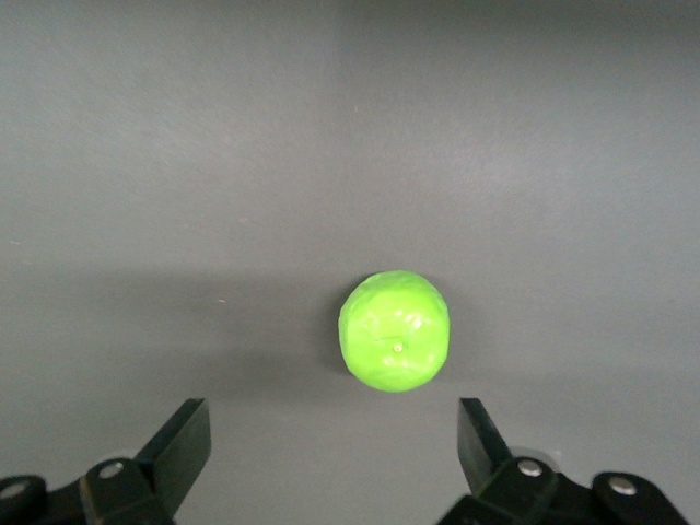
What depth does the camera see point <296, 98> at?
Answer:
29.7cm
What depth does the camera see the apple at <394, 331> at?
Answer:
24.2cm
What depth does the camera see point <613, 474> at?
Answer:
9.9cm
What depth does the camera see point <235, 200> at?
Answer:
30.7cm
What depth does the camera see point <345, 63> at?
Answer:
29.3cm
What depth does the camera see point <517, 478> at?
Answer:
10.1cm
